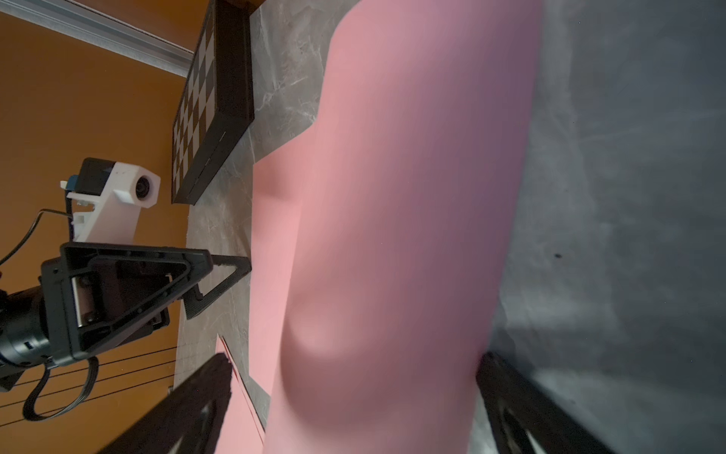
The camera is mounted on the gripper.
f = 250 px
Along the approach axis, how far is the pink paper at 278,172 ahead of the jaws? Reply in plain English. Answer: The axial distance from the jaws to the pink paper at 278,172 is 170 millimetres.
In the gripper's own coordinates, how far up or down is the pink paper at 278,172 from its approach axis? Reply in plain English. Answer: The up/down move of the end effector in its own frame that lines it up with the pink paper at 278,172 is 20 millimetres up.
How far forward along the gripper's pointing direction does the black-and-grey checkered board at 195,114 sit relative to the gripper's fingertips? Reply in plain English. Answer: The axial distance from the jaws to the black-and-grey checkered board is 311 millimetres.
I'm aiming for the black-and-grey checkered board: left or right from here? Reply in plain English. Answer: With the gripper as reference, the black-and-grey checkered board sits to the left.
How far left or right of the fingertips is the pink paper at 278,172? Reply in plain English. Answer: Seen from the wrist camera, the pink paper at 278,172 is offset from the fingertips by 74 millimetres left.
